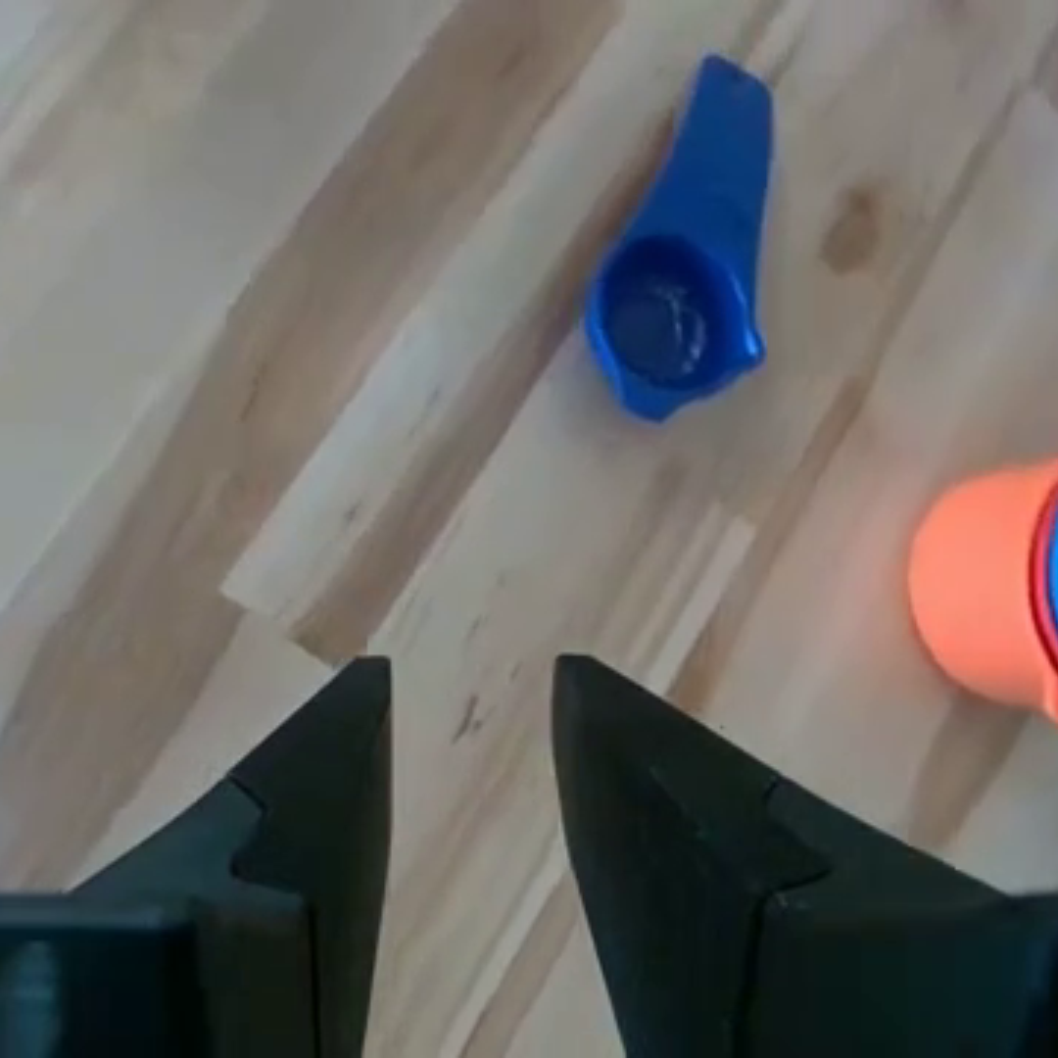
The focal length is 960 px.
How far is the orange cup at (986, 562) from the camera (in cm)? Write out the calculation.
Real span ~ 7.0 cm
Endpoints: (981, 695), (990, 475)
Span in the image = sqrt((990 - 981)**2 + (695 - 475)**2) = 220 px
Distance = focal length * real span / span in the image = 960 * 7.0 / 220 = 30.5 cm
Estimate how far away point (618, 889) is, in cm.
8.5
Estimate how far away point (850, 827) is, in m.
0.07
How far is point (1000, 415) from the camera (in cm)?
33.8
